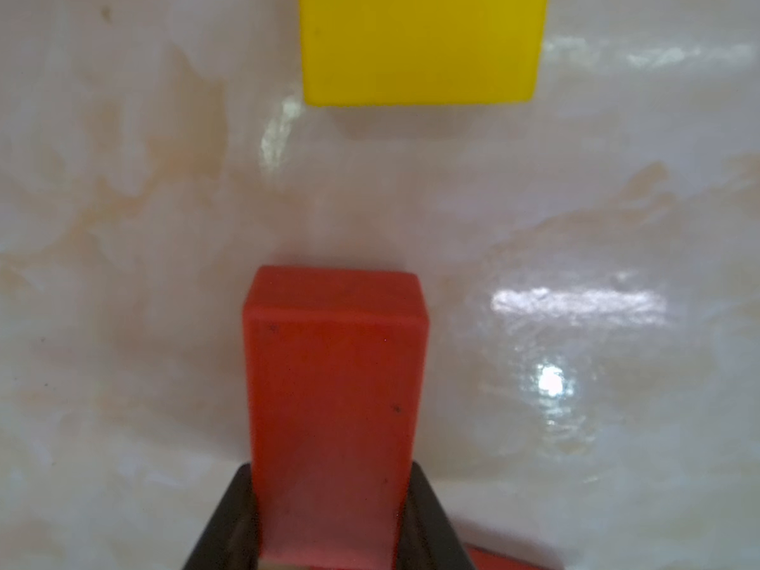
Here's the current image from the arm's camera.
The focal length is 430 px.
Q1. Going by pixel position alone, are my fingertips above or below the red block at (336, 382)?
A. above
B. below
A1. B

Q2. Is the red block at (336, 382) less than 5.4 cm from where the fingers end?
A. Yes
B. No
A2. A

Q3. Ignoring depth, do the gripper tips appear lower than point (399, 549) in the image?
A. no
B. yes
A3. A

